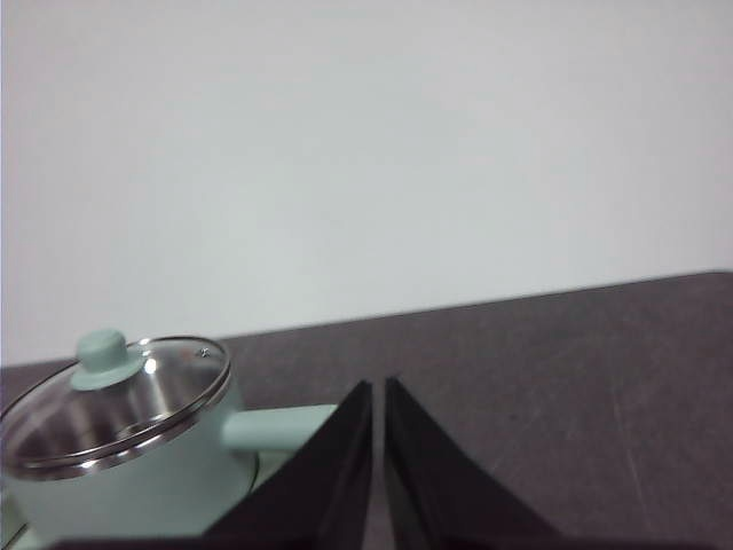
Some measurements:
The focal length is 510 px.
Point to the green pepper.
not in view
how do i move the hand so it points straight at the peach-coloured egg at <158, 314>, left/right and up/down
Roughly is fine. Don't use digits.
no peach-coloured egg in view
